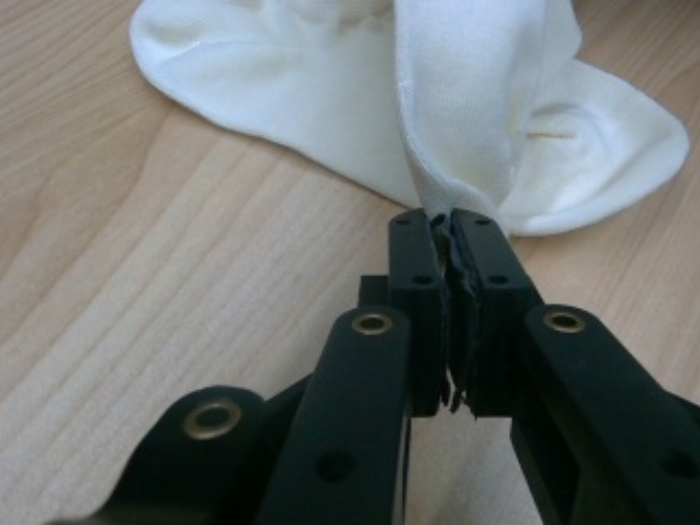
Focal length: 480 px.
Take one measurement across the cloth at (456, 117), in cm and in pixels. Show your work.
Physical span ≈ 15.0 cm
Edges: (206, 117), (672, 117)
Apparent span = 672 − 206 = 466 px
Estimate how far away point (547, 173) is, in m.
0.147
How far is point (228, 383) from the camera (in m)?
0.112
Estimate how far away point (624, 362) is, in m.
0.066
